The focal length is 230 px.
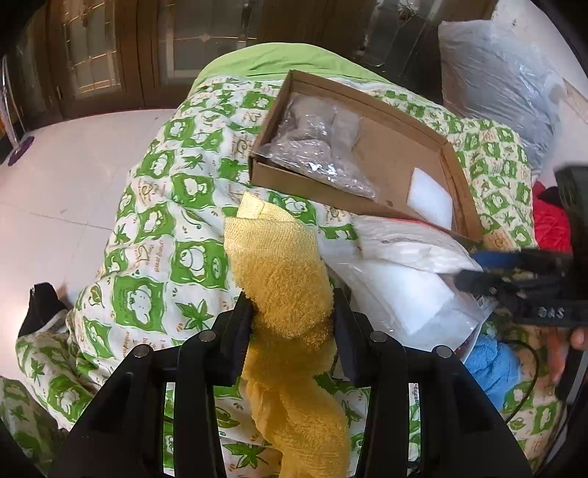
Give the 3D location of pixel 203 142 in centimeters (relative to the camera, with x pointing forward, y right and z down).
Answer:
(21.1, -9.3, -10.4)

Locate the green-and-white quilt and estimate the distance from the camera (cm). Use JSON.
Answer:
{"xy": [154, 228], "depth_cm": 16.5}

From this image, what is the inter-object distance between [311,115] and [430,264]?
19.2 cm

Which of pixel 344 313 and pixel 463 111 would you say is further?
pixel 463 111

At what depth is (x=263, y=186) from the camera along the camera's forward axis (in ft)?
0.687

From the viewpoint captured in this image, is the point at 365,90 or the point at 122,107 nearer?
the point at 365,90

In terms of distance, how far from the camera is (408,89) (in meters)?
0.846

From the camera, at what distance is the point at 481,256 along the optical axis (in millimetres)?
177

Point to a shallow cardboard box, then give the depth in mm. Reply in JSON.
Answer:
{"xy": [401, 158], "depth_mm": 285}

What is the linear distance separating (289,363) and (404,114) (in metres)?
0.376

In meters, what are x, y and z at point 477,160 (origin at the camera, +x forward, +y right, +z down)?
(0.292, 0.341, -0.148)

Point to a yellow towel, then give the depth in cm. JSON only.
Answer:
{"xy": [283, 272], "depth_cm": 9.3}

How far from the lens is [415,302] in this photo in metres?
0.149

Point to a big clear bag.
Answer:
(500,81)

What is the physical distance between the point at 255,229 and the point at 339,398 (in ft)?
0.458

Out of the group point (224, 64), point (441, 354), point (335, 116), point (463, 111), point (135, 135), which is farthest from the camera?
point (135, 135)

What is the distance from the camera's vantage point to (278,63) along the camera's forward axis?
0.319m

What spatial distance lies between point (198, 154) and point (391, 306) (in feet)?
0.717

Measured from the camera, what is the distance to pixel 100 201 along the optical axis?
0.629m

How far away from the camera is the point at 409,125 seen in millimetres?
304

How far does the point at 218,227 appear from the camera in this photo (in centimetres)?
17.5
